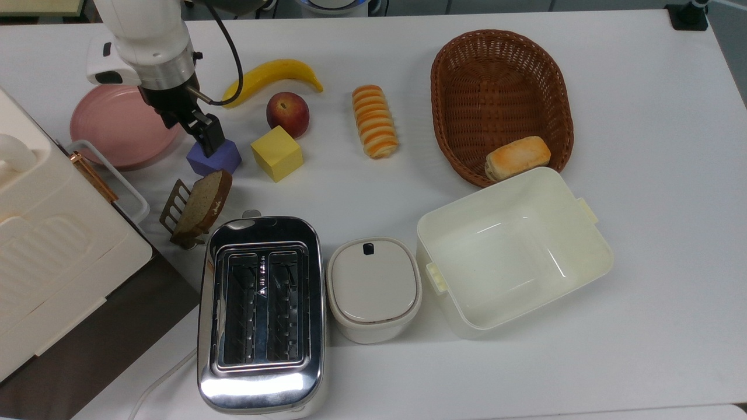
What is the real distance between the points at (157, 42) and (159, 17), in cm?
3.6
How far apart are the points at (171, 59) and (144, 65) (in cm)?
3.1
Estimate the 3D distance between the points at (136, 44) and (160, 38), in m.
0.028
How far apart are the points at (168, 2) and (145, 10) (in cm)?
2.9
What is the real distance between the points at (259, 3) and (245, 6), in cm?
2.0
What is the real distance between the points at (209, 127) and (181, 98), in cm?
5.4
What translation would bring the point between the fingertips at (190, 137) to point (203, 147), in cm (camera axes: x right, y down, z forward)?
3.4, 2.0, -4.0
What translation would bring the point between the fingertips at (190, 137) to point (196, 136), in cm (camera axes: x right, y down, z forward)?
3.3, 0.7, -6.7
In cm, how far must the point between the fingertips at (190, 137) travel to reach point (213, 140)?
8.3
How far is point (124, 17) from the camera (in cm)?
55.0
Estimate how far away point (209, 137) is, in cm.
74.3
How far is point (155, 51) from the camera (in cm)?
60.4
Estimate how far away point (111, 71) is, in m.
0.630
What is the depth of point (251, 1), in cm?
61.8
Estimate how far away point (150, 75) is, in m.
0.632
